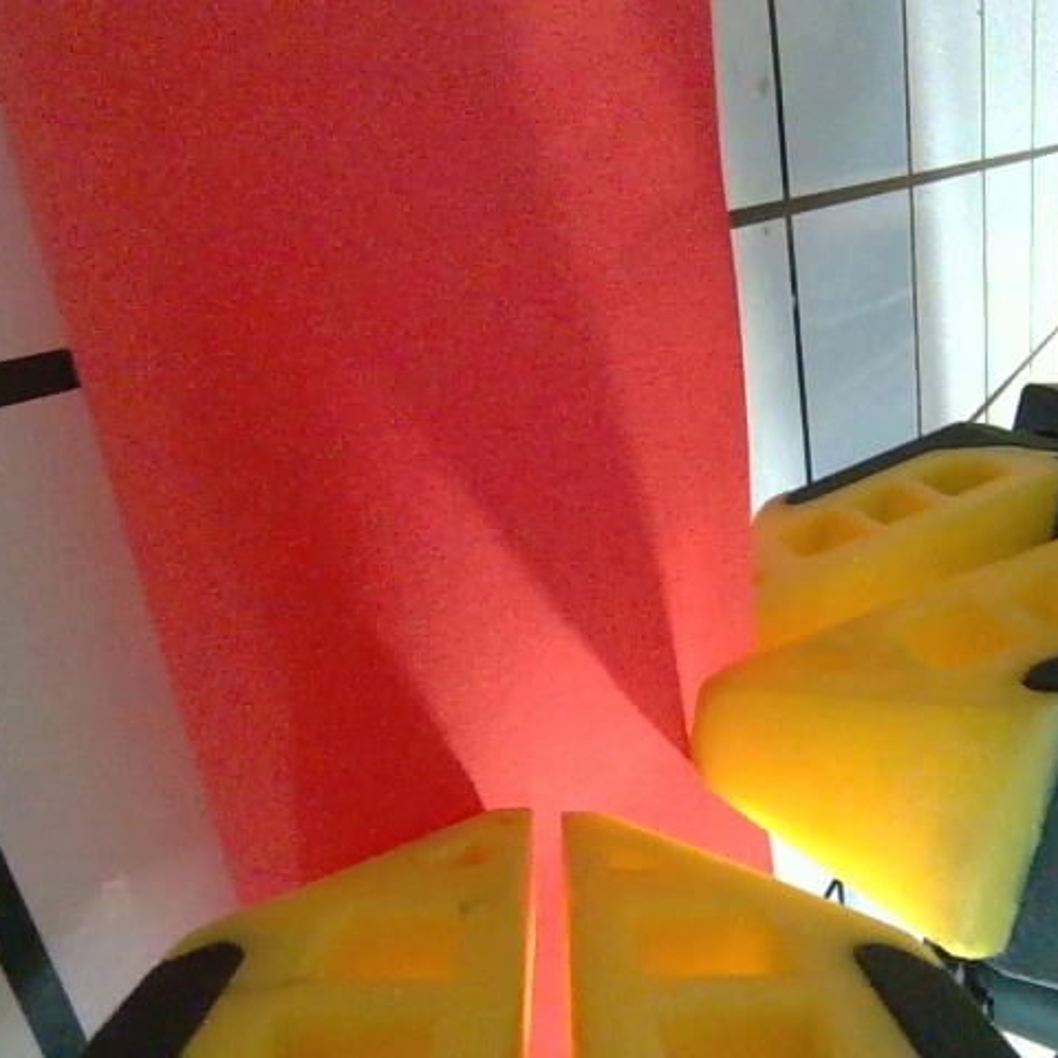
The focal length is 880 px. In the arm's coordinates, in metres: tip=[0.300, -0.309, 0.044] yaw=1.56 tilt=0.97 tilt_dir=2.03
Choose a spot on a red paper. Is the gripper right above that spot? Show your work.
Red paper: at (382, 375)
Where the gripper would land: (391, 800)
Error right in the image: about -0.003 m
Error up in the image: about 0.051 m
Image right, in the arm's axes = (cos(yaw), sin(yaw)) = (cos(1.56), sin(1.56)) = (0.011, 1.000)
Image up, in the arm's axes = (-sin(yaw), cos(yaw)) = (-1.000, 0.011)
Move = error right * image right + error up * image up = -0.003 * (0.011, 1.000) + 0.051 * (-1.000, 0.011) = (-0.051, -0.002) m
New position = tip + move = (0.300, -0.309) + (-0.051, -0.002) = (0.249, -0.311) m
Length of the move = sqrt((-0.051)^2 + (-0.002)^2) = 0.051 m
Lined up (within 0.02 m)? 0.051 >= 0.02, so no
